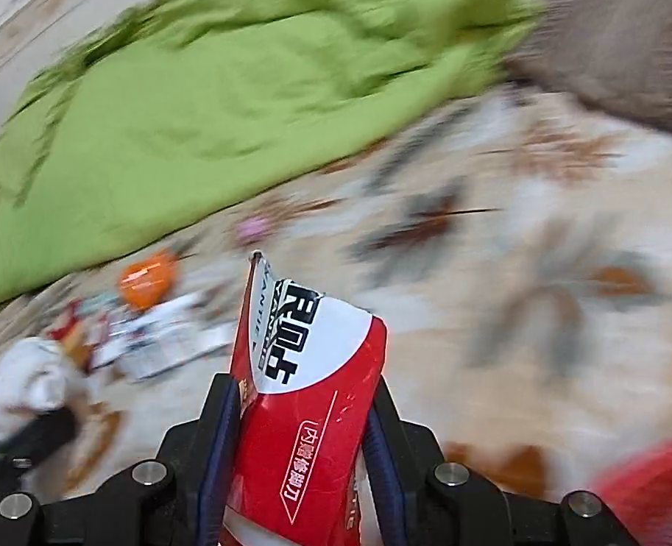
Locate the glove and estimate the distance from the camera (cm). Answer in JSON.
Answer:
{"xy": [27, 387], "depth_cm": 14.5}

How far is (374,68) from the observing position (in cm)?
65.2

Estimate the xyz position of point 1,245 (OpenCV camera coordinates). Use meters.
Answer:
(-0.650, -0.054, 0.708)

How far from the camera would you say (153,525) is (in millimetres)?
66

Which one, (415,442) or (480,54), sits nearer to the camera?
(415,442)

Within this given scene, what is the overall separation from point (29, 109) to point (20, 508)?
981 millimetres

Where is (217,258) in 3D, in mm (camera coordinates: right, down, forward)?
(-147, -18, 547)

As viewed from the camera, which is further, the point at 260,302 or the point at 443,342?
the point at 443,342

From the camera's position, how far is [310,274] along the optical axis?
1.448ft

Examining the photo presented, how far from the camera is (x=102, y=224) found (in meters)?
0.68

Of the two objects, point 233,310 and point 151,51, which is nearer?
point 233,310

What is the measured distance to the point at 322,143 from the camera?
63.1 centimetres

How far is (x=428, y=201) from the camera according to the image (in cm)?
46.1

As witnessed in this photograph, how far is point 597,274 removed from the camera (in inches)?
11.32

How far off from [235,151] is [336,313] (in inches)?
24.70

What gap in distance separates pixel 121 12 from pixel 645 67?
3.244 feet

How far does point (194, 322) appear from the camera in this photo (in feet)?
1.35

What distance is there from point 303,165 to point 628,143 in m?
0.43
